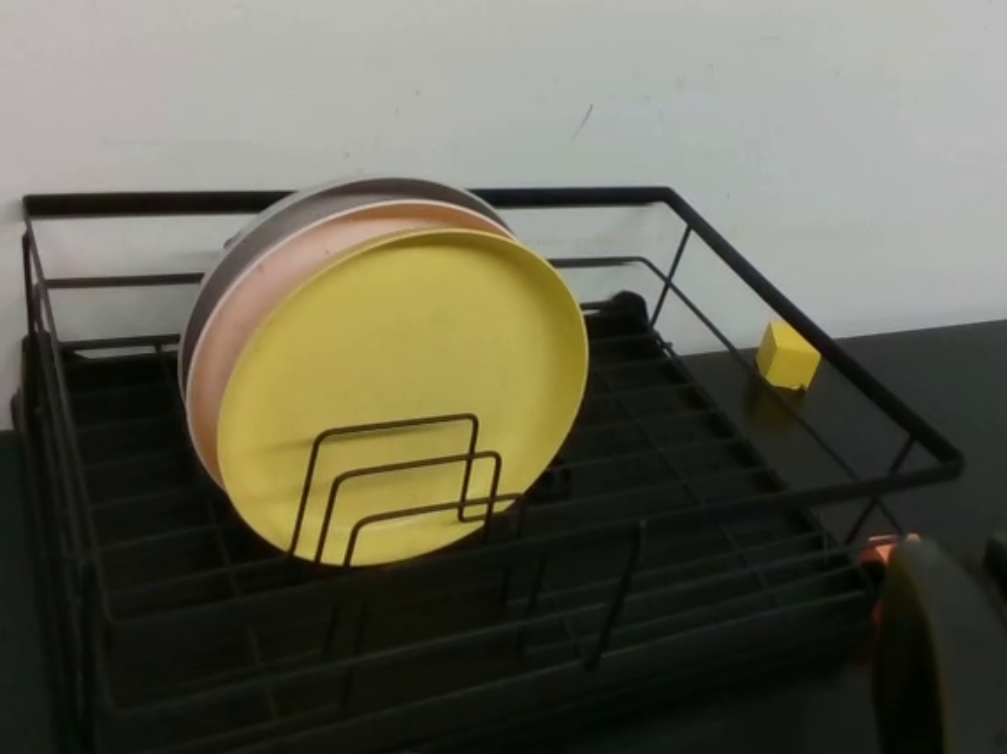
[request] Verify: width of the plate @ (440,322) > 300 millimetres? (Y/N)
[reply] N
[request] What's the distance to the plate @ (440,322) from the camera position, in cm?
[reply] 56.5 centimetres
